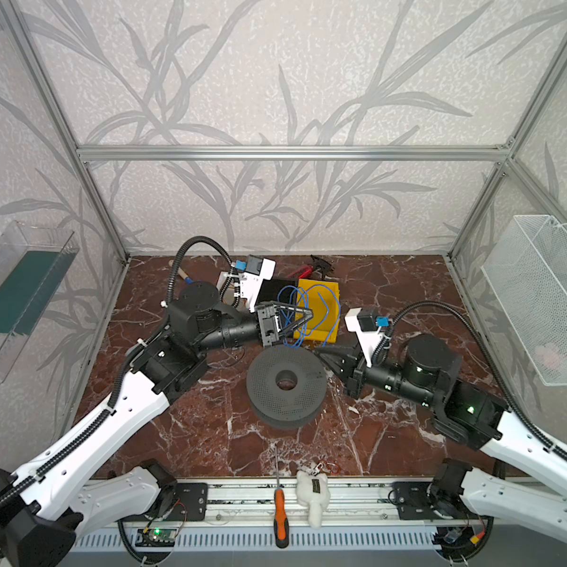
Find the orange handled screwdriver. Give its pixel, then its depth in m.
(281, 525), 0.699 m
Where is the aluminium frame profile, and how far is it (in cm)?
(86, 154), 95.7 cm
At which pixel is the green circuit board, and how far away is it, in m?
(155, 537), 0.721 m
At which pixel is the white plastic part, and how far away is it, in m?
(313, 490), 0.735 m
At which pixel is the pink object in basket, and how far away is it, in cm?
(545, 354), 74.9 cm
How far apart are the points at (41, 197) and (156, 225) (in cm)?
37.7
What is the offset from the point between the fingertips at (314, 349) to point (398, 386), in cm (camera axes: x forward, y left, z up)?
-8.1, -12.5, -4.3
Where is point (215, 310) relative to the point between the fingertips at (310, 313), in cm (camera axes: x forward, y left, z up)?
-10.0, 14.6, 1.3
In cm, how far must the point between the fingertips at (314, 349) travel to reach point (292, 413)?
25.5
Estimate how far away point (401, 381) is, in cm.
54.7
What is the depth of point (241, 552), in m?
0.700
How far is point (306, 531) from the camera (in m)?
0.717
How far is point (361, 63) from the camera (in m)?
0.819
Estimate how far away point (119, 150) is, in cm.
96.0
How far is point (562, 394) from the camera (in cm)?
81.7
